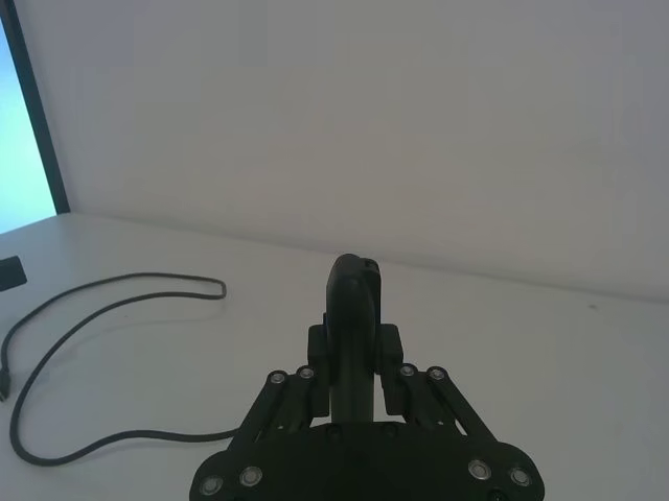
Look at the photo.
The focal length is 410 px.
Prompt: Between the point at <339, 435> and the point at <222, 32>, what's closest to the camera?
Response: point at <339, 435>

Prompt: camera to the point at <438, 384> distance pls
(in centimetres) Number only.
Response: 14.2

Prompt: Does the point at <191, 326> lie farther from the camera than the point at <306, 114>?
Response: Nope.

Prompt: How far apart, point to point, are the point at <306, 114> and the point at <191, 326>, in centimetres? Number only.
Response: 31.2

